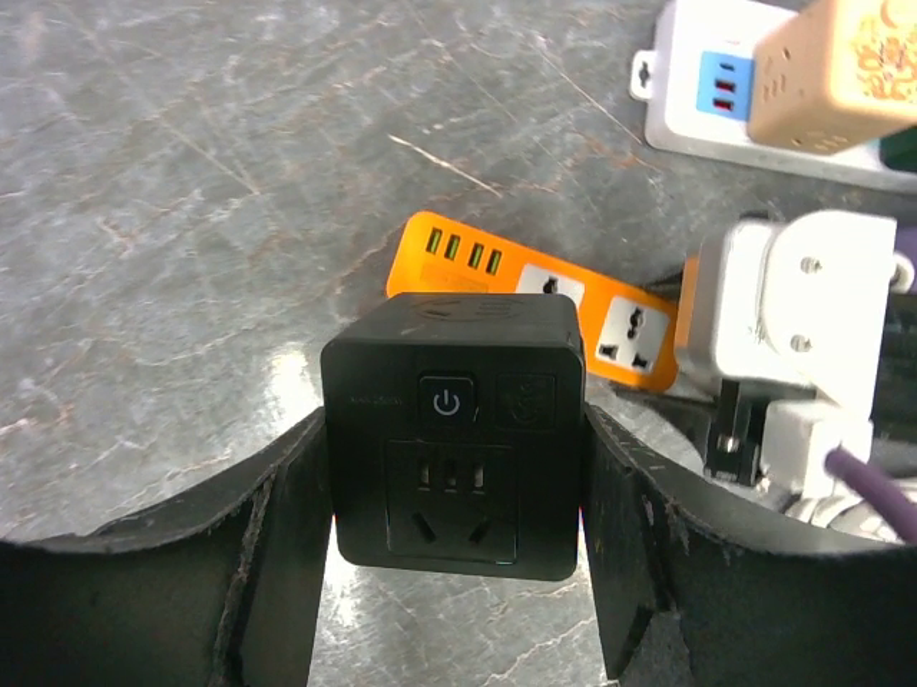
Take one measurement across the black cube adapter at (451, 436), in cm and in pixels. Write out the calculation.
True span ≈ 7.3 cm
Edges: (450, 572), (453, 296)
Span in pixels = √((453 − 450)² + (572 − 296)²) = 276 px
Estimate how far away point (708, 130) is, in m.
0.297
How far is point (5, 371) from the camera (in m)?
0.271
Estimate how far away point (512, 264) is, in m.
0.284
